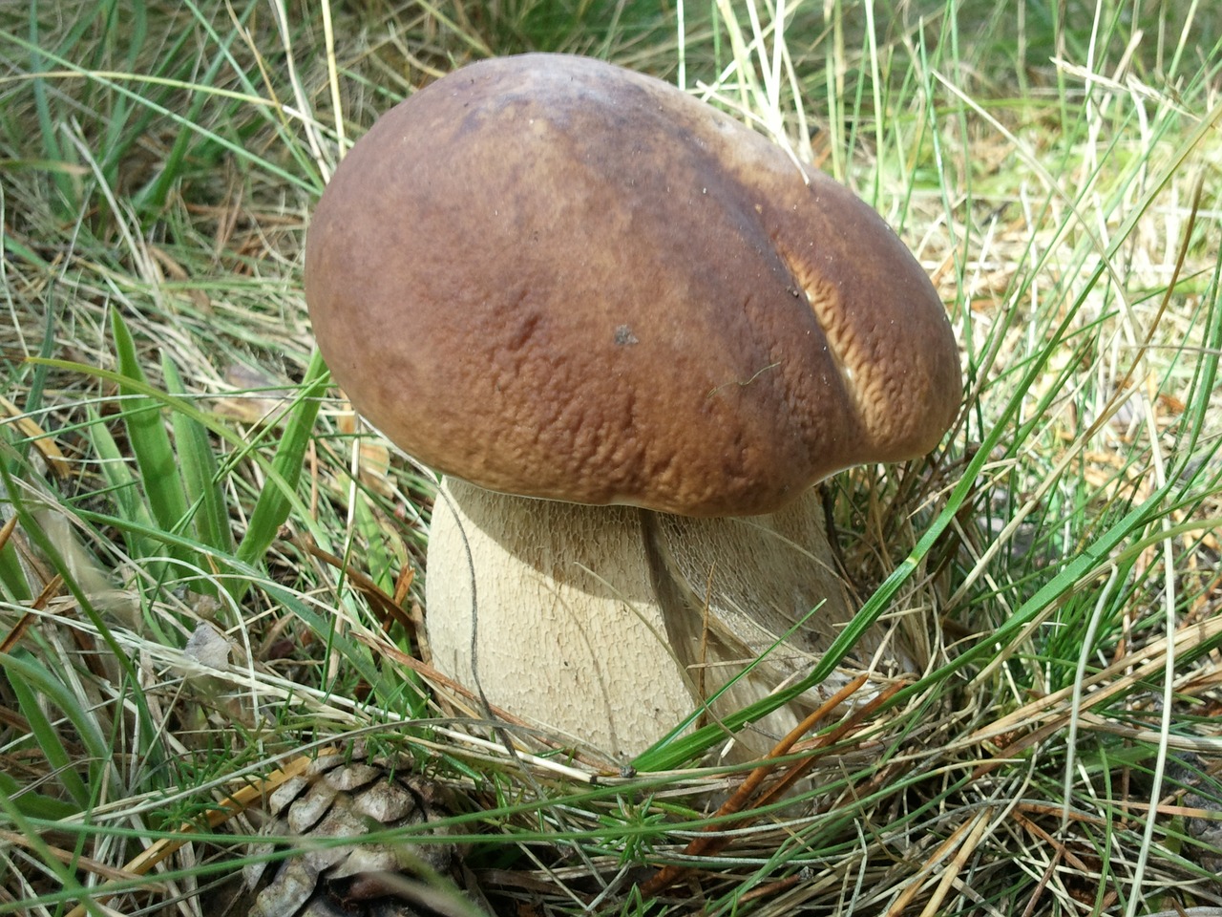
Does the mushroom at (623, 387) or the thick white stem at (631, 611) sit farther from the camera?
thick white stem
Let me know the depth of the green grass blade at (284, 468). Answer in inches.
10.0
